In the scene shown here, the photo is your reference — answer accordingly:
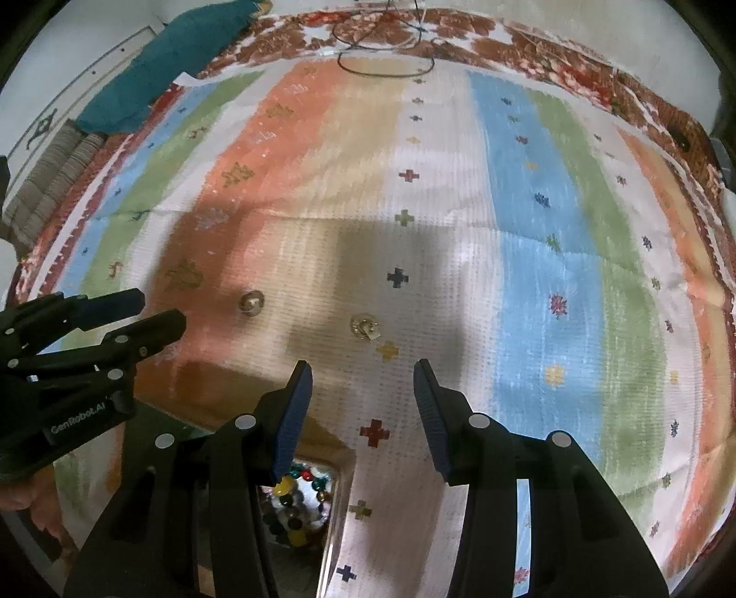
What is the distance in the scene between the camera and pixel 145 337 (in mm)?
106

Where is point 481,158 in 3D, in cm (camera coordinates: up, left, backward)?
(15.7, -12.6, -26.5)

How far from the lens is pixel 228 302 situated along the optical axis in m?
0.215

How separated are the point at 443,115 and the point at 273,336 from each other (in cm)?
33.0

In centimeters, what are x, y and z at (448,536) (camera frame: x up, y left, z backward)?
(-16.1, -5.6, -13.7)

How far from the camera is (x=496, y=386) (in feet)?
0.589

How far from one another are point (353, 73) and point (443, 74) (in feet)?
0.498

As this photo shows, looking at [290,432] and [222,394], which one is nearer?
[290,432]

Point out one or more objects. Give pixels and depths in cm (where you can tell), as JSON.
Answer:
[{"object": "shiny metal tray", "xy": [338, 501]}, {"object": "gold trinket", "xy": [364, 325], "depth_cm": 20.4}, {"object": "ring", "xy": [250, 303]}]

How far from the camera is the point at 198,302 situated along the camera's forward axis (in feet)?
0.699

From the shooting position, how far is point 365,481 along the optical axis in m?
0.162

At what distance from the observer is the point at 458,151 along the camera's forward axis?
0.269m

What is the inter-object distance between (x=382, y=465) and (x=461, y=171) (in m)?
0.272

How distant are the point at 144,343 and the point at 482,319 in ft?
0.699

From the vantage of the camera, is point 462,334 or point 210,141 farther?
point 210,141

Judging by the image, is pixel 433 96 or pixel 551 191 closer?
pixel 551 191

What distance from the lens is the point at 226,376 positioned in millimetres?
192

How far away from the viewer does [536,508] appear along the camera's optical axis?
0.049 meters
